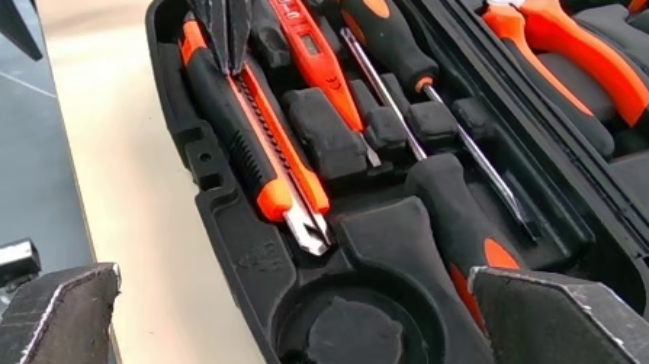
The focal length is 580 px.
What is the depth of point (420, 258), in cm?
20.8
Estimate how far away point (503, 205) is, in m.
0.232
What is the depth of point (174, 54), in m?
0.272
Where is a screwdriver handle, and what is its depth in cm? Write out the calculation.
Location: (372, 15)
Edges: (366, 47), (404, 20)
Apparent span = sqrt((404 - 366)^2 + (47 - 20)^2) = 47 px
Real span: about 2.2 cm
Depth = focal length * real span / apparent span = 580 * 2.2 / 47 = 27.1 cm
